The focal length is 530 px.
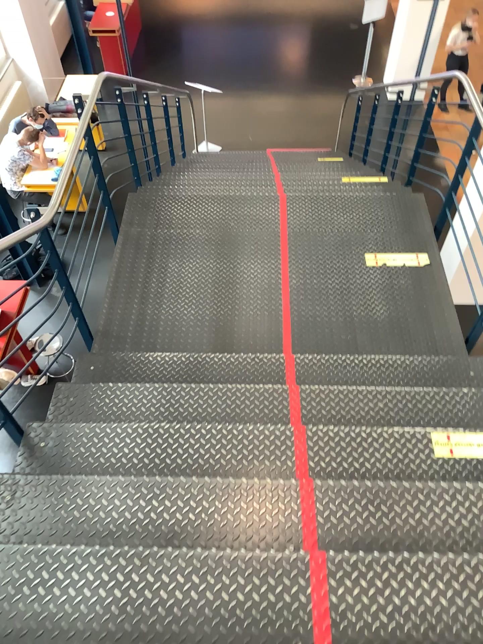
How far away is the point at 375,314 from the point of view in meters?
3.23

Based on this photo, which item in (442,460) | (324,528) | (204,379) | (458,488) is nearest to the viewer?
(324,528)

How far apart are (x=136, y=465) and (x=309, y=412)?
0.81 metres

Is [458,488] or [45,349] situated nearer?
[458,488]

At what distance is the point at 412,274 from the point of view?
11.3 feet

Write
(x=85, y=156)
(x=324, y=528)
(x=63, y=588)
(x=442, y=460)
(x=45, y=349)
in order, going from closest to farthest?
(x=63, y=588)
(x=324, y=528)
(x=442, y=460)
(x=45, y=349)
(x=85, y=156)

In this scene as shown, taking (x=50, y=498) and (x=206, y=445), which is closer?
(x=50, y=498)

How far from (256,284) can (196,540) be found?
1.91 meters

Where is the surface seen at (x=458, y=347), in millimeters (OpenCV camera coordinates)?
(1226, 179, 3016)

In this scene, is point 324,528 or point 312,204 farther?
point 312,204

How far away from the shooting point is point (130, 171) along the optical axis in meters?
4.42

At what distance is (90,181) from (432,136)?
2370mm

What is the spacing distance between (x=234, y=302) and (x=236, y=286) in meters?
0.12

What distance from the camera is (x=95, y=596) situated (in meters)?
1.51

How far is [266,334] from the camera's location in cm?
311

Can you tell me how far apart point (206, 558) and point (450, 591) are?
2.30 ft

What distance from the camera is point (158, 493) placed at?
1.89m

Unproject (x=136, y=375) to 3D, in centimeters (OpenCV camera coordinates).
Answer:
(-53, 30, 271)

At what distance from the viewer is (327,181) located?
4551mm

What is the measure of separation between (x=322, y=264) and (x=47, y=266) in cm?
173

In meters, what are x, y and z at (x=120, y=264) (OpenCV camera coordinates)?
(-0.78, -0.33, 3.50)

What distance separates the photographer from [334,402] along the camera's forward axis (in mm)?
2486

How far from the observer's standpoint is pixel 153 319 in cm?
320
